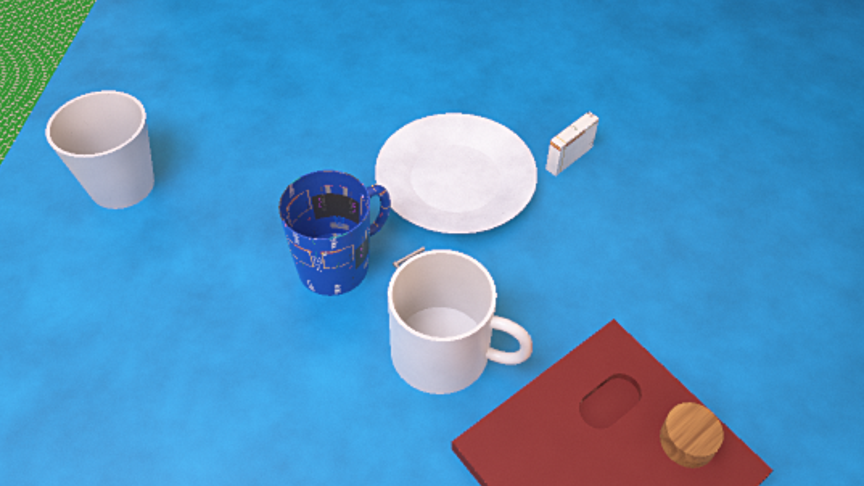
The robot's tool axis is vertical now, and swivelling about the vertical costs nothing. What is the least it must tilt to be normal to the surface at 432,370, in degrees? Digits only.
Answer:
90
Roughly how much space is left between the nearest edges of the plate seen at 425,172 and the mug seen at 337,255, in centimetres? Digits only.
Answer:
2.3
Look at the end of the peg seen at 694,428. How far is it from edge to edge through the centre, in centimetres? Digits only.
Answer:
4.4
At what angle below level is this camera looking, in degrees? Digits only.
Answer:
53
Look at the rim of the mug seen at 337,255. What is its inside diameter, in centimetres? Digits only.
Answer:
7.6
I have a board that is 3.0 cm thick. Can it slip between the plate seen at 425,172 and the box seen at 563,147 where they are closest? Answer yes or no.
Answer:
no
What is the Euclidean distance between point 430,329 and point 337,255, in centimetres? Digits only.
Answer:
10.9
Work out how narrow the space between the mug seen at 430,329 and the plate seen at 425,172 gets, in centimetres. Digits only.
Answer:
7.4
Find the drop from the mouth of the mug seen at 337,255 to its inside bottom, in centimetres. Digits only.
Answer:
8.5
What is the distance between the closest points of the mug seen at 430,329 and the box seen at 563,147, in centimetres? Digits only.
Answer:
19.7
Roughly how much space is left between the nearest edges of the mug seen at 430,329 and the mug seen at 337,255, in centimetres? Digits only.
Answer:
5.2
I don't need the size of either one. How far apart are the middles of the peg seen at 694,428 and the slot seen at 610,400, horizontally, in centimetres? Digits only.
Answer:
6.7
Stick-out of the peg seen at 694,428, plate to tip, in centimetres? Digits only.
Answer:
2.2
